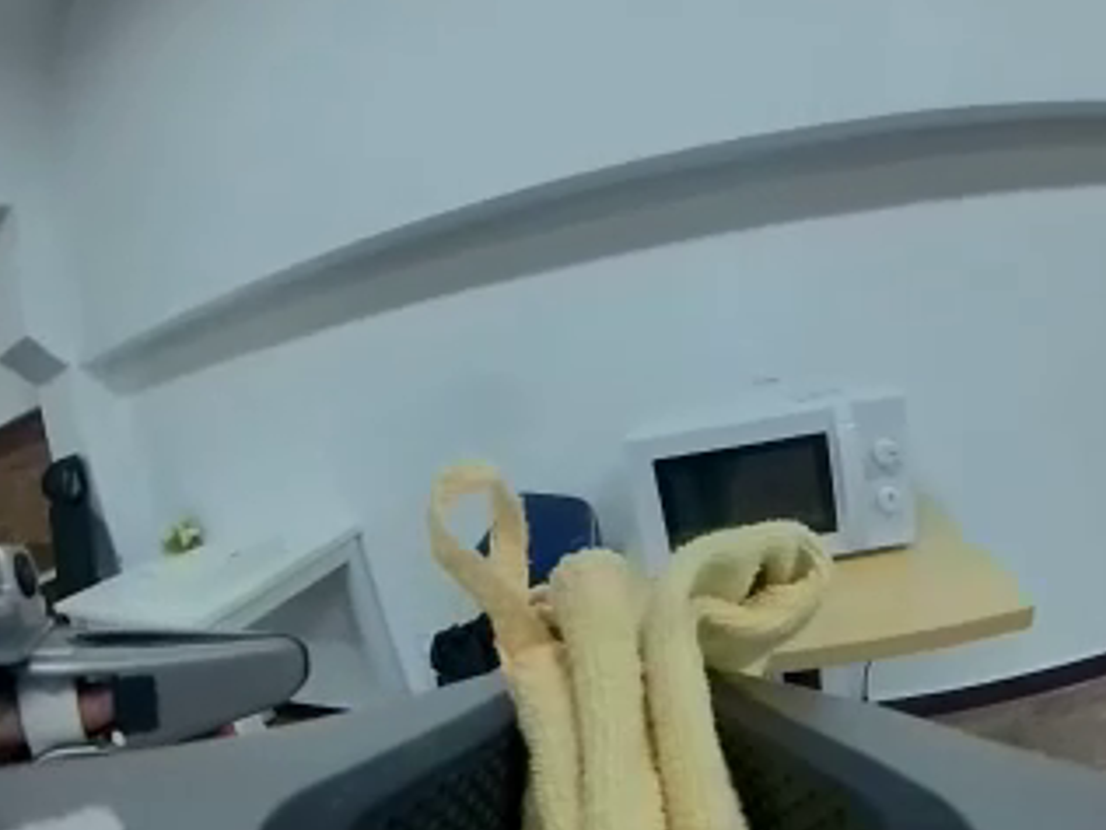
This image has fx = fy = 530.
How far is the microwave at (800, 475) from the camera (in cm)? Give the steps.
Physical span ≈ 43.8 cm
Opposite edges: (633, 484), (913, 469)
Span in the image = √((913 − 633)² + (484 − 469)²) = 280 px
Distance from the camera = focal length × physical span / span in the image = 530 × 43.8 / 280 = 82.9 cm
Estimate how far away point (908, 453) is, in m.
0.749
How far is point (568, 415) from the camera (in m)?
1.286
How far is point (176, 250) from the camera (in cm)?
125.8
